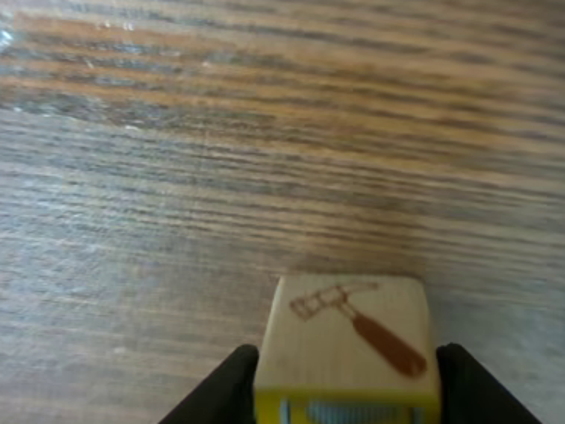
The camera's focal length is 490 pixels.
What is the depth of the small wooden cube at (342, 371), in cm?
7.9
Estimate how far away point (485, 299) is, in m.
0.104
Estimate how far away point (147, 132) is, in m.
0.090
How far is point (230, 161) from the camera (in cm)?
9.2
